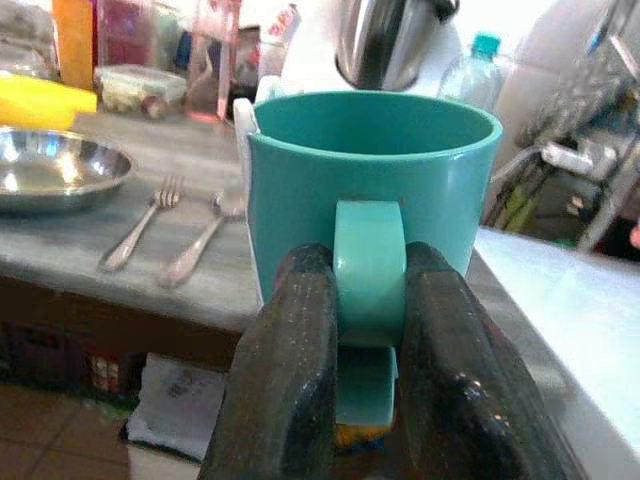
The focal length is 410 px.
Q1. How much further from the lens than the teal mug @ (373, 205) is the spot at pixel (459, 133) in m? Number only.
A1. 0.053

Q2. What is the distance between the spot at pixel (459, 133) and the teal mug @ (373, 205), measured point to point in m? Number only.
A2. 0.072

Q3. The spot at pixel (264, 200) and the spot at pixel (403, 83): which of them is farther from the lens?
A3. spot at pixel (403, 83)

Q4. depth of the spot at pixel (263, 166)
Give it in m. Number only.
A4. 0.105

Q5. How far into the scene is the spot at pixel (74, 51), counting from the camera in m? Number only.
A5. 0.624

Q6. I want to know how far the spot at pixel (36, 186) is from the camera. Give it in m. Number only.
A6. 0.371

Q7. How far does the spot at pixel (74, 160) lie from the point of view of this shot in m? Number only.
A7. 0.405

